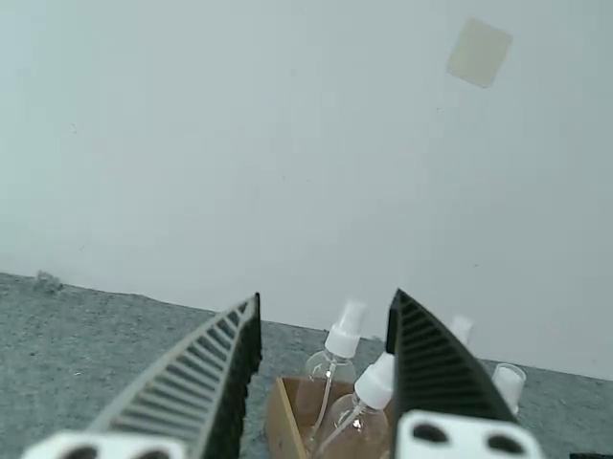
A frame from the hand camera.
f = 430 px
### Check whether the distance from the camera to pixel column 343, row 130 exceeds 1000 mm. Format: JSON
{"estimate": false}

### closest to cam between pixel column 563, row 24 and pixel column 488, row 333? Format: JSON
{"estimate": "pixel column 563, row 24"}

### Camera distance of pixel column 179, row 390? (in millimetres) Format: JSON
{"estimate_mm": 87}

